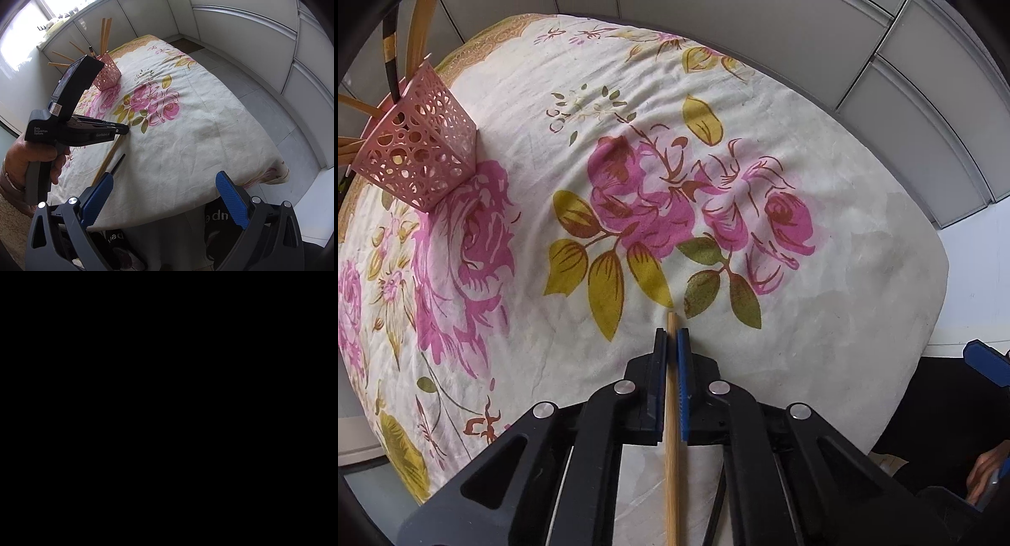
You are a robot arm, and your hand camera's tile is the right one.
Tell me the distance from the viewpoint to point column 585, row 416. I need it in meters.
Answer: Looks like 0.064 meters.
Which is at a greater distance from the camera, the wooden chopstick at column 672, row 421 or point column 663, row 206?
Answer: Point column 663, row 206 is farther.
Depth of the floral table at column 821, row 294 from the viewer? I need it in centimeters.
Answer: About 13.1 centimeters.
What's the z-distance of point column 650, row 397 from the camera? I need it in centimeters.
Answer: Approximately 7.7 centimeters.
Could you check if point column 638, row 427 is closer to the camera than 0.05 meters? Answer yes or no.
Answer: no
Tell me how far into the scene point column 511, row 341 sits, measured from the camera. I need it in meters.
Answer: Somewhere near 0.125 meters.
